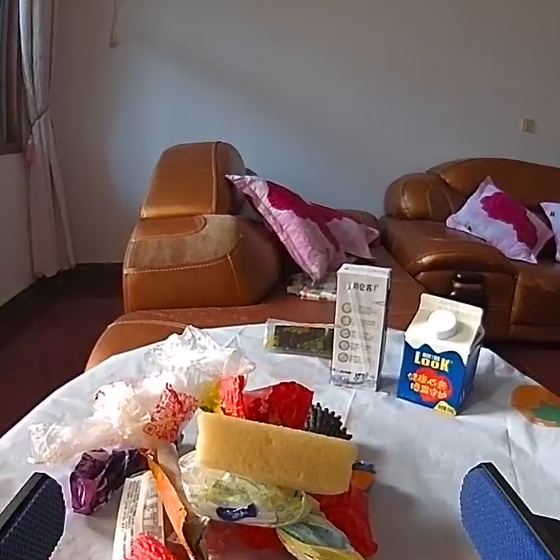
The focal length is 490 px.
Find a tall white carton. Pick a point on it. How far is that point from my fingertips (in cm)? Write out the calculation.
Where the fingertips would meet: at (261, 470), depth ≈ 12.9 cm
Tall white carton: at (361, 327), depth ≈ 51.2 cm
Forward = object depth − fingertip depth = 51.2 − 12.9 = 38.3 cm
Right of the fingertips ≈ 11.0 cm
Down from the fingertips ≈ -4.5 cm
Straight-line distance = √(forward² + right² + down²) = √(38.3² + 11.0² + (-4.5)²) = 40.1 cm
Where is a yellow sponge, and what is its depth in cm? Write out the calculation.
Position in the image: (272, 450)
Opposite edges: (197, 437), (351, 472)
Size in the image = √((351 − 197)² + (472 − 437)²) = 158 px
Physical size ≈ 8.9 cm
Depth = focal length × physical size ÷ size in the image = 490 × 8.9 ÷ 158 = 27.6 cm
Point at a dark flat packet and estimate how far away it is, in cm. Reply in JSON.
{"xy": [300, 339], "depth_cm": 60.9}
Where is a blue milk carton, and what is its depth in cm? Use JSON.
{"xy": [443, 355], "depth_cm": 47.3}
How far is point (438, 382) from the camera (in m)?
0.484
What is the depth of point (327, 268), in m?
1.778
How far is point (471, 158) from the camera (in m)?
2.509
